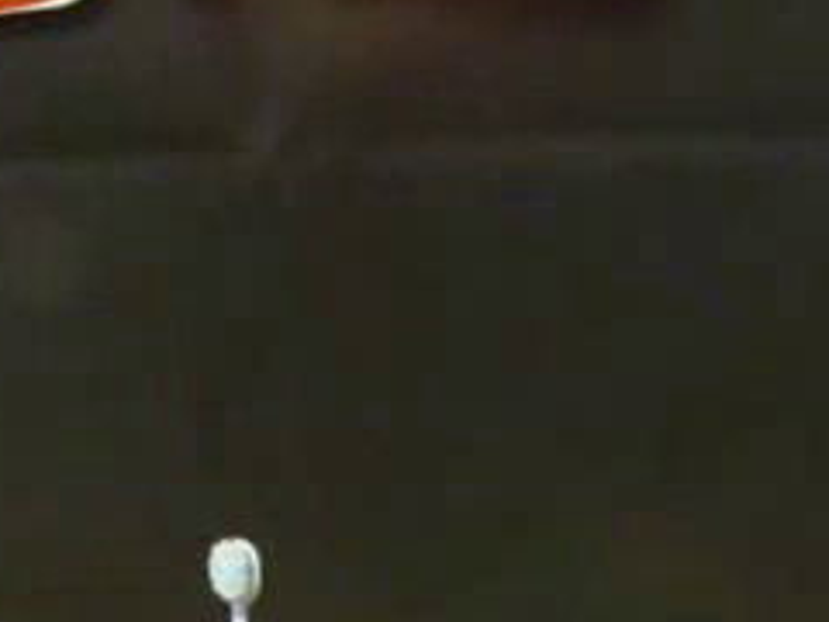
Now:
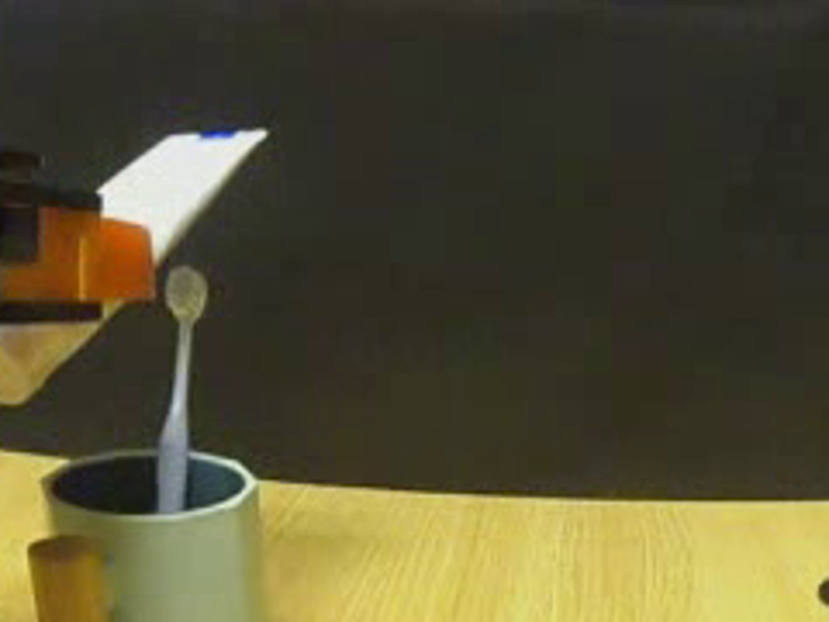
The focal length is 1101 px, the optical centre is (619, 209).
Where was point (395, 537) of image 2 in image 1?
out of view
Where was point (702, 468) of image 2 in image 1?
out of view
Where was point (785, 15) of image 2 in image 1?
out of view
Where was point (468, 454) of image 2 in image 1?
out of view
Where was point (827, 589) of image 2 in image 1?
out of view
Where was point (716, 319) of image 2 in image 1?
out of view
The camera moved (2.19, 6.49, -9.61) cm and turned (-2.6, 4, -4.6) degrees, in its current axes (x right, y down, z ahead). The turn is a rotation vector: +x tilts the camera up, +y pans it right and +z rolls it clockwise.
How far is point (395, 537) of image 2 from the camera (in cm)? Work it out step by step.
Match in image 1: out of view, so can't triangulate
Estimated depth ≈ 53.4 cm
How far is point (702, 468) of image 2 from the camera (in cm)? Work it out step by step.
Match in image 1: out of view, so can't triangulate
Estimated depth ≈ 59.4 cm
